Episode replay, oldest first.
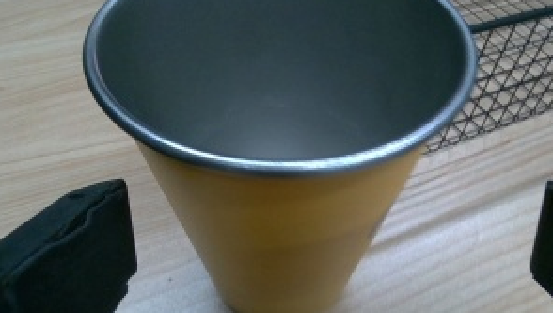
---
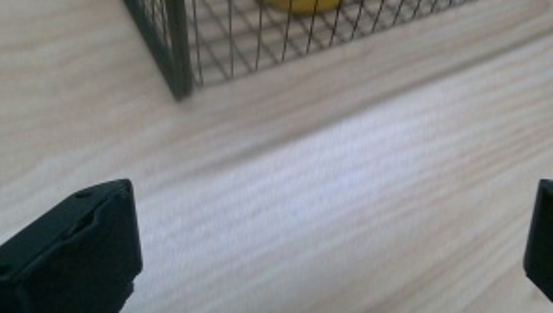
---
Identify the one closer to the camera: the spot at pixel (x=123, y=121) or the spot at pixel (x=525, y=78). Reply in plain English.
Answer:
The nearer one is the spot at pixel (x=123, y=121).
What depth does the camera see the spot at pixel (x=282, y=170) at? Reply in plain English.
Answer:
That's 16.3 centimeters.
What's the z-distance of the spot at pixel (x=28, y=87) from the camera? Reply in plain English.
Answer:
About 17.4 centimeters from the camera.
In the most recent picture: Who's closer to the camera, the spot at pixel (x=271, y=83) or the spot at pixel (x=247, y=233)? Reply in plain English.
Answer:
The spot at pixel (x=247, y=233) is nearer.
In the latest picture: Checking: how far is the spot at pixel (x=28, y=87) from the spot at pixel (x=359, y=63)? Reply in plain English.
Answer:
About 14.7 centimeters.
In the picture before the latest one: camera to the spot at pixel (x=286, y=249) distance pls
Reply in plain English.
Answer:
Close to 9.5 centimeters.
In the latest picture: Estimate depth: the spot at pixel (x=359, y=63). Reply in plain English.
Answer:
The camera is 19.9 centimeters from the spot at pixel (x=359, y=63).
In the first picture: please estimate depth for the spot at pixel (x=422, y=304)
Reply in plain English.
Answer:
Its depth is about 16.6 centimeters.
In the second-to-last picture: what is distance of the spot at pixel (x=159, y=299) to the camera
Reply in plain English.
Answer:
It's roughly 16.8 centimeters from the lens.
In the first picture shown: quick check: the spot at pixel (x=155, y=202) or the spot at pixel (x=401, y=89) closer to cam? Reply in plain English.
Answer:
The spot at pixel (x=401, y=89) sits closer.
